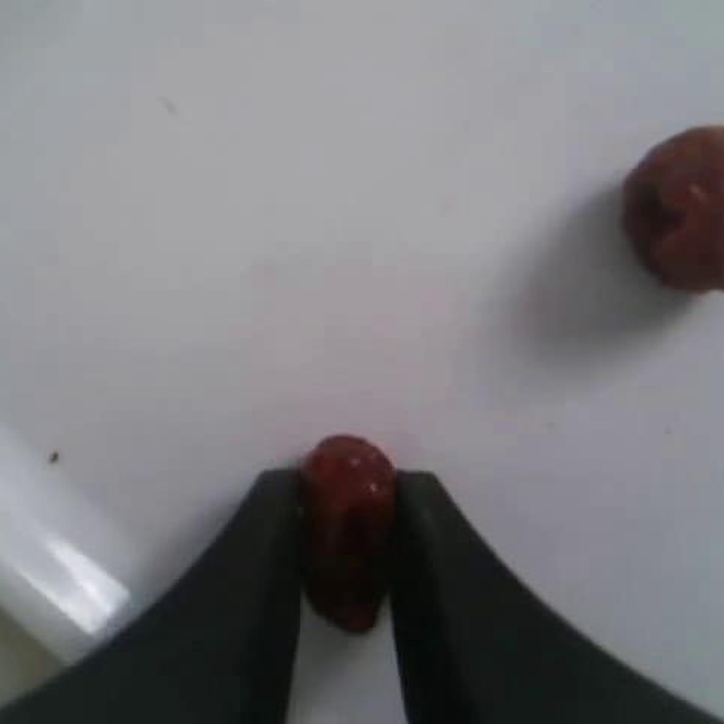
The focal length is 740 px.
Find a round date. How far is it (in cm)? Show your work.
Position in the image: (709, 208)
Edge pixels: (711, 125), (711, 290)
Apparent span = 290 - 125 = 165 px
True span ≈ 2.4 cm
Distance from the camera = focal length × true span / apparent span = 740 × 2.4 / 165 = 10.8 cm
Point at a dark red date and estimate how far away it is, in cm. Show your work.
Position in the image: (349, 527)
Edge pixels: (348, 435), (348, 631)
Apparent span = 631 - 435 = 196 px
True span ≈ 2.9 cm
Distance from the camera = focal length × true span / apparent span = 740 × 2.9 / 196 = 10.9 cm
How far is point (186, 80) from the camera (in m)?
0.12
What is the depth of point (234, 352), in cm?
12.6
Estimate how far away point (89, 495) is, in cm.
12.9
